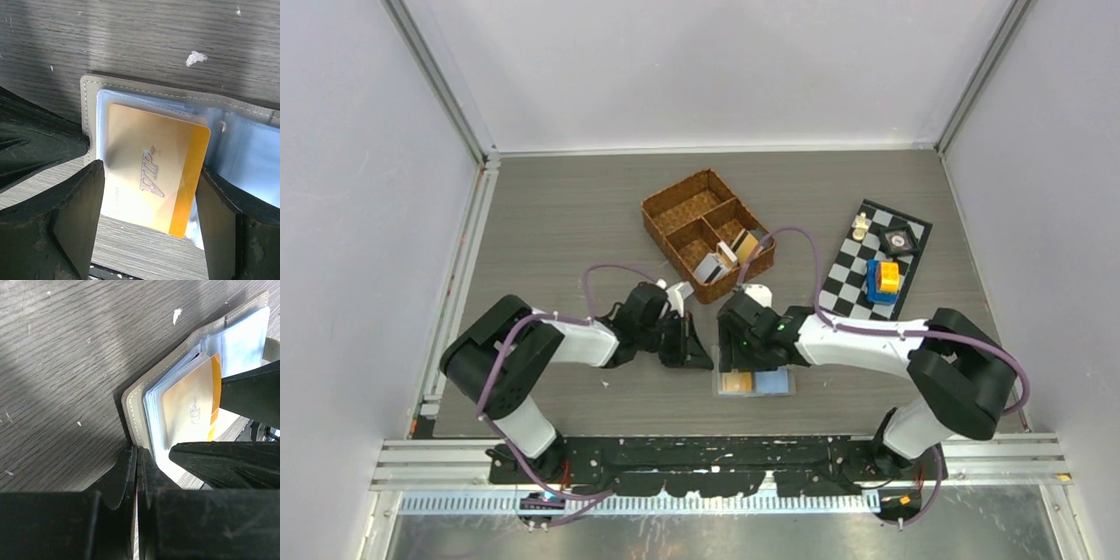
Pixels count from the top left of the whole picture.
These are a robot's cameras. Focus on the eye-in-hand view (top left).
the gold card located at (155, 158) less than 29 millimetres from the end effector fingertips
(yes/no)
yes
